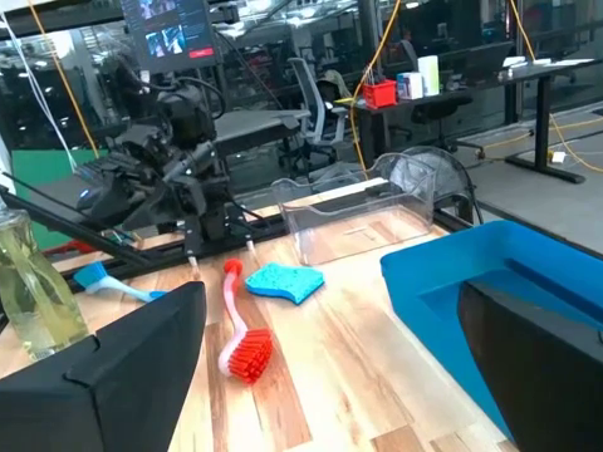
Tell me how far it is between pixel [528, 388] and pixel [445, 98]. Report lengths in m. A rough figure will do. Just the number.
2.56
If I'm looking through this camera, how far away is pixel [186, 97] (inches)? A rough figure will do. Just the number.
23
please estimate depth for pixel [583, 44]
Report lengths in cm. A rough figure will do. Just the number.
424
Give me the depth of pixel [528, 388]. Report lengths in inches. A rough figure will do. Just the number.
3
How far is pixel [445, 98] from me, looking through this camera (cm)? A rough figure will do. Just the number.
238
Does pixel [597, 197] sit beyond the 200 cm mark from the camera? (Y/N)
Y.
